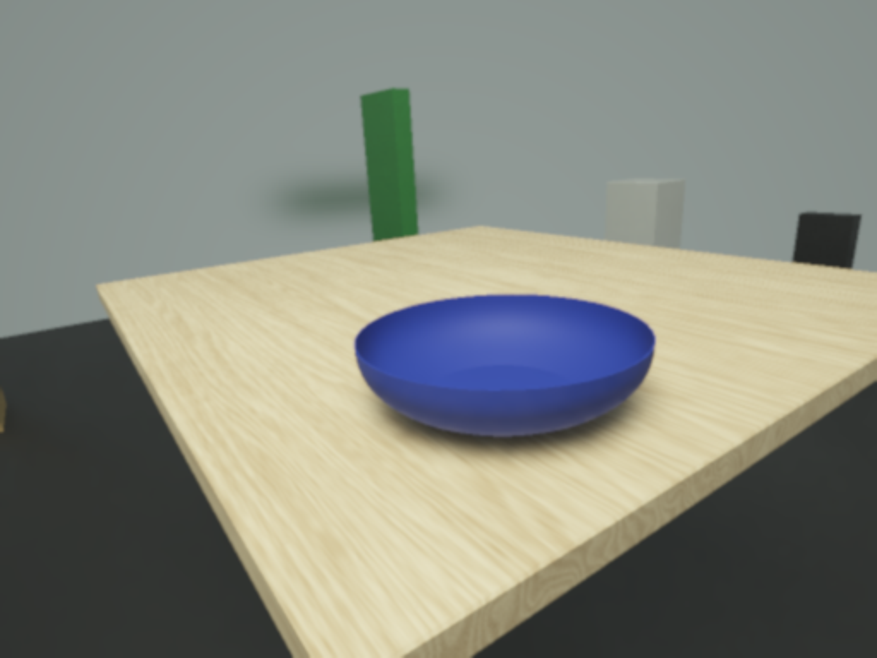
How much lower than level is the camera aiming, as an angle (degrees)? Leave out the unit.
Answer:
18
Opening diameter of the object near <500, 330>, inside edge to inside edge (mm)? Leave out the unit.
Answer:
242
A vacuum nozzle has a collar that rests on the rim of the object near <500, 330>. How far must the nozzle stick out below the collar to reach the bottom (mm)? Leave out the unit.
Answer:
59
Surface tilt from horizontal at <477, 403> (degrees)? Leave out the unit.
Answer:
84
